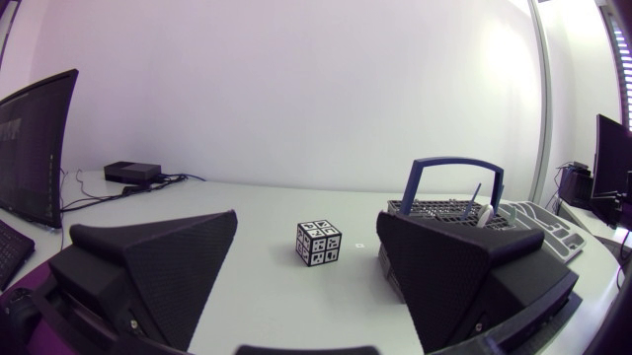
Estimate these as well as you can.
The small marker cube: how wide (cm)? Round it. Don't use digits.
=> eight centimetres
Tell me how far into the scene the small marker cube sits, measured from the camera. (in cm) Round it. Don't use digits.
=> thirty-six centimetres
